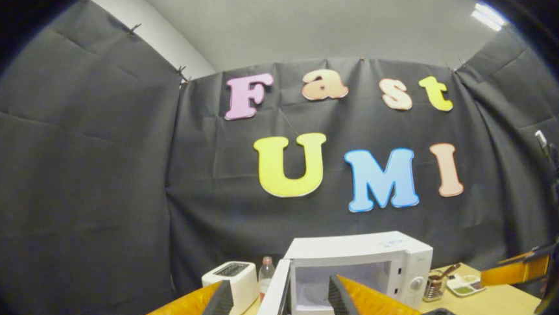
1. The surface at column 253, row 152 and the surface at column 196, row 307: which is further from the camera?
the surface at column 253, row 152
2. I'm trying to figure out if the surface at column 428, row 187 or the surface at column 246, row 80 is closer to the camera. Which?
the surface at column 428, row 187
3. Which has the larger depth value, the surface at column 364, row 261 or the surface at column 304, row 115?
the surface at column 304, row 115
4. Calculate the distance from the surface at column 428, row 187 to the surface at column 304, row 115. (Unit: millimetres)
approximately 776 millimetres
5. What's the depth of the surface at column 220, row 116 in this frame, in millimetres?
approximately 1163 millimetres
